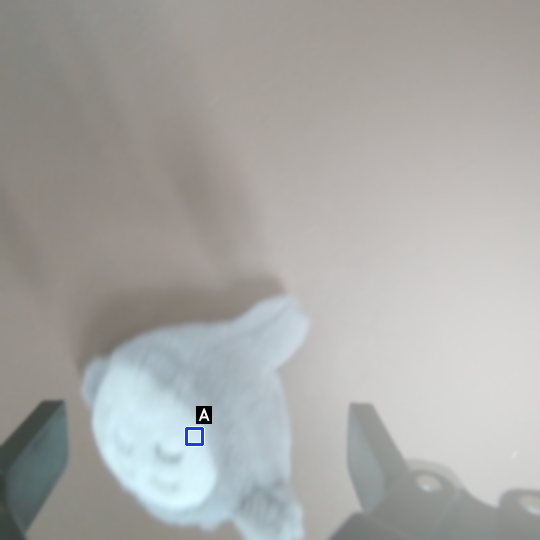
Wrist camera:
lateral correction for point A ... left 0.6 cm
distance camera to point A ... 17.9 cm
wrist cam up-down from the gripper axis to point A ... down 0.9 cm
